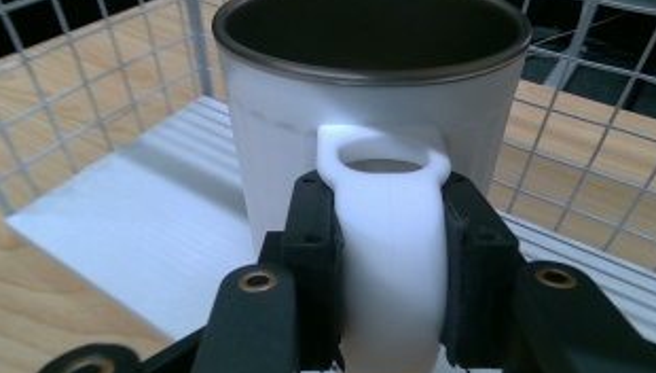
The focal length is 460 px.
Prompt: Can you see a white mug? Yes or no?
Response: yes

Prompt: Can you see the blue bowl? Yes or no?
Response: no

